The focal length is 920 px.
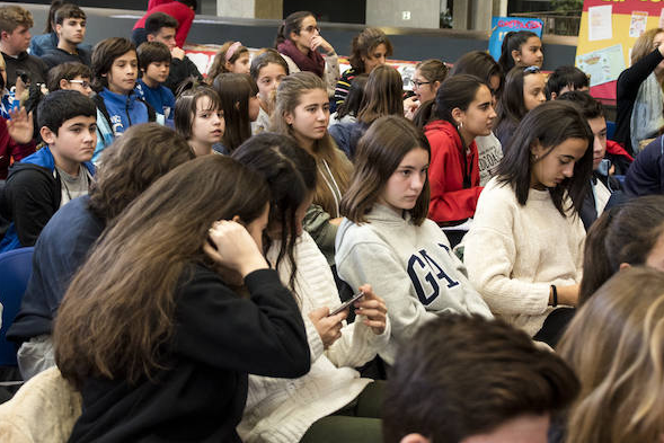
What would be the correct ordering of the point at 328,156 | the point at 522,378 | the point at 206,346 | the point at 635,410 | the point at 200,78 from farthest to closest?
the point at 200,78, the point at 328,156, the point at 206,346, the point at 635,410, the point at 522,378

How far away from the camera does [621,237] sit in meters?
2.27

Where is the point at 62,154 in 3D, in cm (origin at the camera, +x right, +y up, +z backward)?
(-101, 25, -350)

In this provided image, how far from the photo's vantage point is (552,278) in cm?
318

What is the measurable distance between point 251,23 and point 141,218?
851cm

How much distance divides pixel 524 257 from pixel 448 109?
1.27 meters

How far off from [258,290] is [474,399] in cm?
78

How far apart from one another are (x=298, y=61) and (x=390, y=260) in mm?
4078

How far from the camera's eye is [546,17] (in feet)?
42.8

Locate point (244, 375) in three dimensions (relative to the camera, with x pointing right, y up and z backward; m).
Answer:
(-0.19, -0.33, -2.03)

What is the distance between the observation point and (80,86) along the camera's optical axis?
4.88 meters

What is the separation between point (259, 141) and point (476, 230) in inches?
38.9

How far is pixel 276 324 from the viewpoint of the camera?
6.18 feet

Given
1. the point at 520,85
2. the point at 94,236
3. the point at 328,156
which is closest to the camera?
the point at 94,236

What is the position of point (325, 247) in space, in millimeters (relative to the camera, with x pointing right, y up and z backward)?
(-26, -99, -3560)

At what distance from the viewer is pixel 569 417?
1513 mm

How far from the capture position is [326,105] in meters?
4.03

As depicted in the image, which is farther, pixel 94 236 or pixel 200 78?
pixel 200 78

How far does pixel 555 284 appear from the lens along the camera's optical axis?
309 cm

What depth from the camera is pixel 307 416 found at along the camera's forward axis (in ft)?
7.59

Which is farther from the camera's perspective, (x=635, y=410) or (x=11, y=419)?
(x=11, y=419)

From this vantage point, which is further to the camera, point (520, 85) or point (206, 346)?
point (520, 85)

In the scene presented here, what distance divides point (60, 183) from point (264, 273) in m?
1.72
